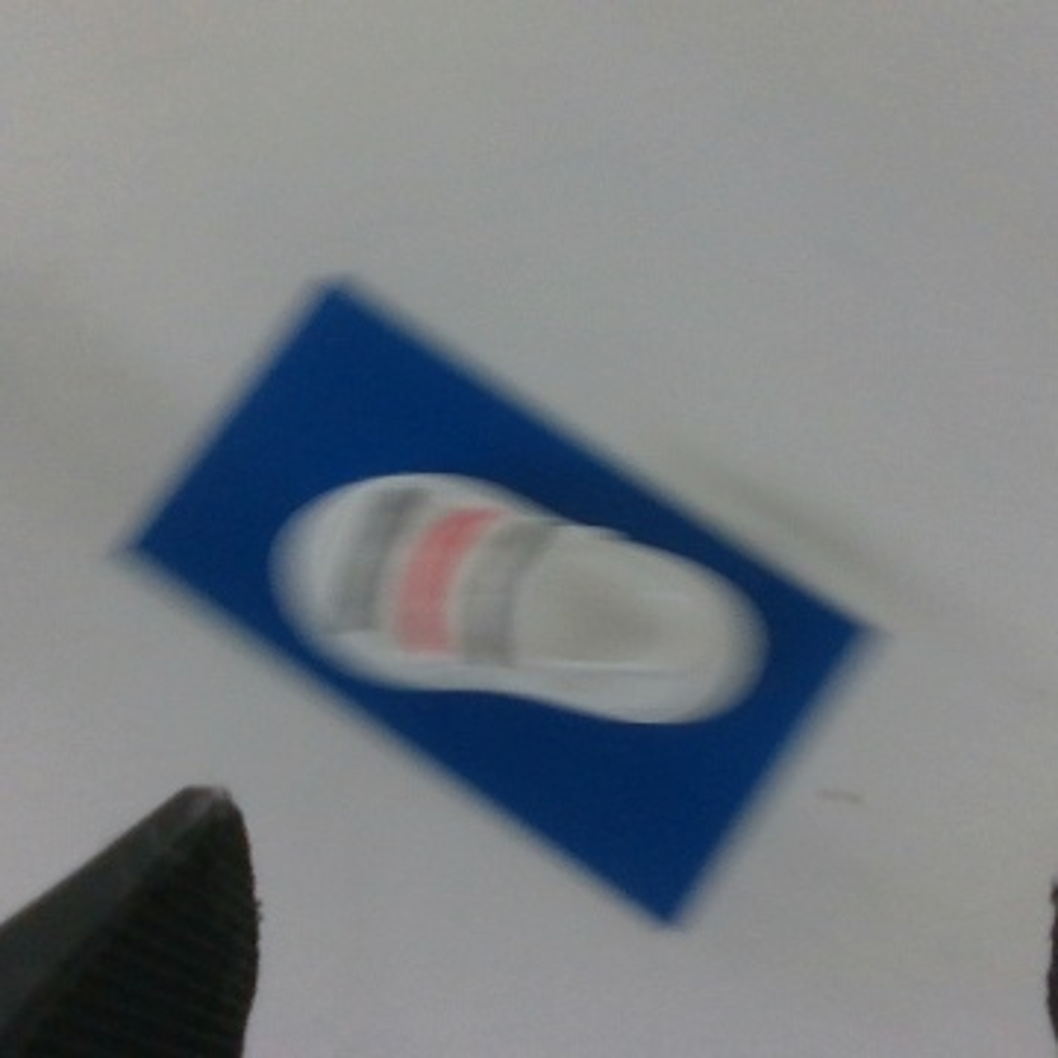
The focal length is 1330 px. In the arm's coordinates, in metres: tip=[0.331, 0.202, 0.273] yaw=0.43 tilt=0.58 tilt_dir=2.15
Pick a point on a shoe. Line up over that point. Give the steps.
Shoe: at (515, 601)
Spot straight below the gripper: (706, 843)
Offset right in the picture ≈ -0.050 m
Offset up in the picture ≈ 0.064 m
Picture right, in the arm's axes = (cos(yaw), sin(yaw)) = (cos(0.43), sin(0.43)) = (0.909, 0.417)
Picture up, in the arm's axes = (-sin(yaw), cos(yaw)) = (-0.417, 0.909)
Move = offset right × picture right + offset up × picture up = -0.050 × (0.909, 0.417) + 0.064 × (-0.417, 0.909) = (-0.072, 0.037) m
New position = tip + move = (0.331, 0.202) + (-0.072, 0.037) = (0.259, 0.239) m
Length of the move = √((-0.072)² + 0.037²) = 0.081 m
Lined up before the move (within 0.02 m)? 0.081 ≥ 0.02, so no
